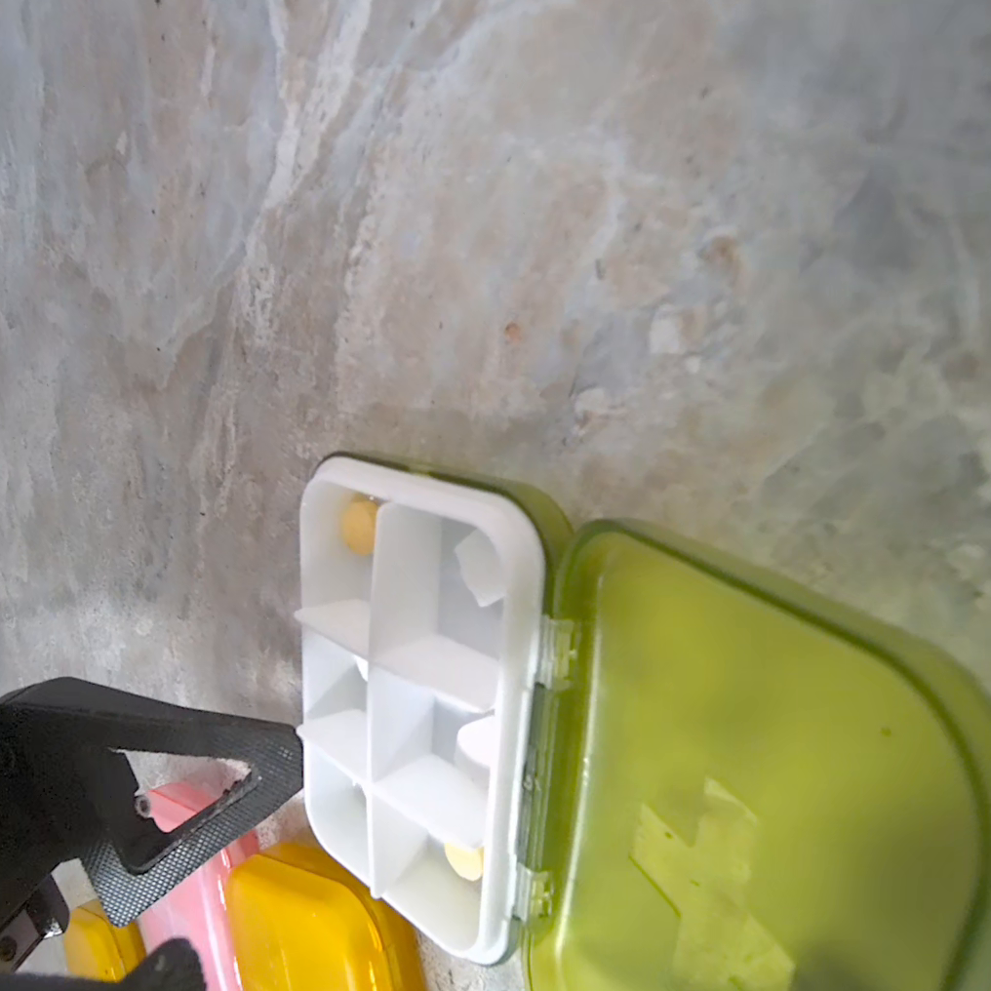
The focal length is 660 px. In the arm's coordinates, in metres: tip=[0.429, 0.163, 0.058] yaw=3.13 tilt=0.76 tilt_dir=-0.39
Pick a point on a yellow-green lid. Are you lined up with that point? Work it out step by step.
Yellow-green lid: pixel (780, 848)
Spot straight below the gripper: (634, 842)
Gap right in the picture ≈ 0.026 m
Gap up in the picture ≈ 0.009 m
Picture right, in the arm's axes = (cos(yaw), sin(yaw)) = (cos(3.13), sin(3.13)) = (-1.000, 0.012)
Picture up, in the arm's axes = (-sin(yaw), cos(yaw)) = (-0.012, -1.000)
Move = gap right × picture right + gap up × picture up = 0.026 × (-1.000, 0.012) + 0.009 × (-0.012, -1.000) = (-0.026, -0.009) m
New position = tip + move = (0.429, 0.163) + (-0.026, -0.009) = (0.403, 0.154) m
Length of the move = √((-0.026)² + (-0.009)²) = 0.028 m
Lined up (within 0.02 m)? 0.028 ≥ 0.02, so no
